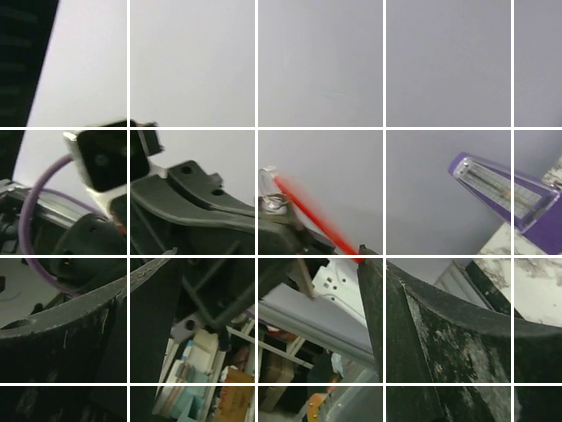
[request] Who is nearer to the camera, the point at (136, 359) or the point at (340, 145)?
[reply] the point at (136, 359)
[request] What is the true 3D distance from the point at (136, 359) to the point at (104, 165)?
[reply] 158 millimetres
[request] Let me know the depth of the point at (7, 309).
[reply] 2266 millimetres
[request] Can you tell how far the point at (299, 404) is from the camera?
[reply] 2730 millimetres
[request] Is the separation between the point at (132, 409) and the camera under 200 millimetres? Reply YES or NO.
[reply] YES
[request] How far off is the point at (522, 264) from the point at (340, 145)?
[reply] 375 millimetres
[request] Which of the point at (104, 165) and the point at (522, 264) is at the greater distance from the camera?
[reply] the point at (522, 264)
